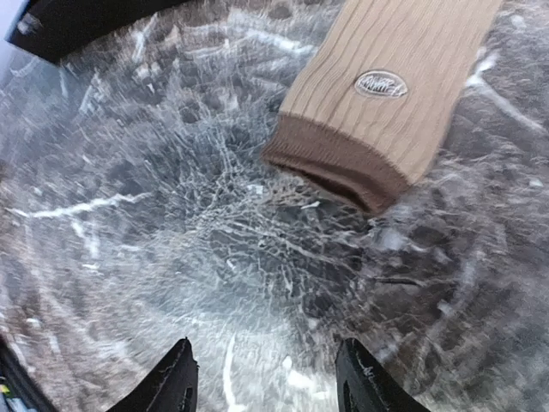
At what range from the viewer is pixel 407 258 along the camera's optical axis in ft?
0.38

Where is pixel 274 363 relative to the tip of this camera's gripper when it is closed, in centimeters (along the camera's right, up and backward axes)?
(0.3, -2.6, -3.8)

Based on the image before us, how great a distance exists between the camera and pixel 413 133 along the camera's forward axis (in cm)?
12.0

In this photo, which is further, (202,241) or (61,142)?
(61,142)

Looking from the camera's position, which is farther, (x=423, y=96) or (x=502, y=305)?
(x=423, y=96)

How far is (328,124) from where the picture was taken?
0.13m

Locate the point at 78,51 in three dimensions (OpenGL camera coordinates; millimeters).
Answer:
(-205, 169, -244)

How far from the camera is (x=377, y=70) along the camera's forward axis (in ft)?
0.42

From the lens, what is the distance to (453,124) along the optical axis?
11.4 cm

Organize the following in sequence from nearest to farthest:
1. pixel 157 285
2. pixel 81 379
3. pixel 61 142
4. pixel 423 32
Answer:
pixel 423 32, pixel 157 285, pixel 81 379, pixel 61 142

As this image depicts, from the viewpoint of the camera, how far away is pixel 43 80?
274mm

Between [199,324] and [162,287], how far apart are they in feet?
0.10

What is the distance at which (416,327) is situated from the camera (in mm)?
110

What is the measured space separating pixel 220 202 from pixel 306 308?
0.225 ft

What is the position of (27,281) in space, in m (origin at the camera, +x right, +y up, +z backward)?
(-0.251, -0.078, -0.232)

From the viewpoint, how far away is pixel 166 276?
0.16m

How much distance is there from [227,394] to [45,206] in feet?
0.76

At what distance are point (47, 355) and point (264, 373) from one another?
0.24 metres

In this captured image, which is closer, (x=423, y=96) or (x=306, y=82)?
(x=423, y=96)

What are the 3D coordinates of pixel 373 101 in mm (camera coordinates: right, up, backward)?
(51, 49, -127)

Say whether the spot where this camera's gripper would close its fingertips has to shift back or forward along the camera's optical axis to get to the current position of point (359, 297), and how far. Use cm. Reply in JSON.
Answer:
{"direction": "forward", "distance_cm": 2.8}

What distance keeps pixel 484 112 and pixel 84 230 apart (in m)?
0.27

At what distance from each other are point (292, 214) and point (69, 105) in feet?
0.81

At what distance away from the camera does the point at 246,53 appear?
0.16 metres

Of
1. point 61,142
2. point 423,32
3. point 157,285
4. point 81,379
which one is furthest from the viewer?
point 61,142

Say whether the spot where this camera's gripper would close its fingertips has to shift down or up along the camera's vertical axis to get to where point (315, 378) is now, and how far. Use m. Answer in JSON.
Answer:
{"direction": "down", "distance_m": 0.030}

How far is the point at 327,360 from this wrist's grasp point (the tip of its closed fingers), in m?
0.04
